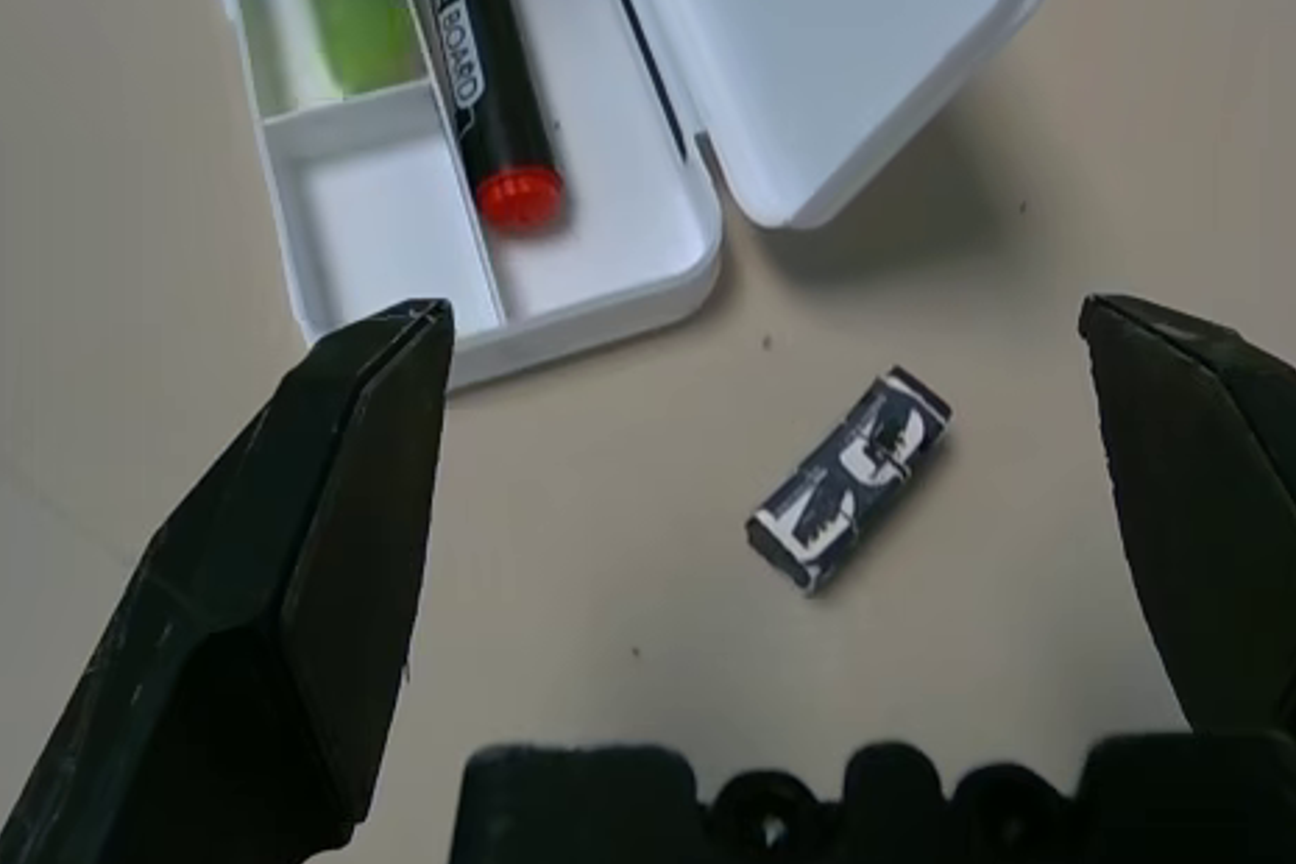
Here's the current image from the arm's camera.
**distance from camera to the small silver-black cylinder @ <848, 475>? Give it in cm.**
20.1 cm

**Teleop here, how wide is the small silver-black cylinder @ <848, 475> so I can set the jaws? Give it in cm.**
1.6 cm

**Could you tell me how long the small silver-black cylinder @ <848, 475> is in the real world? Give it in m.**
0.044 m

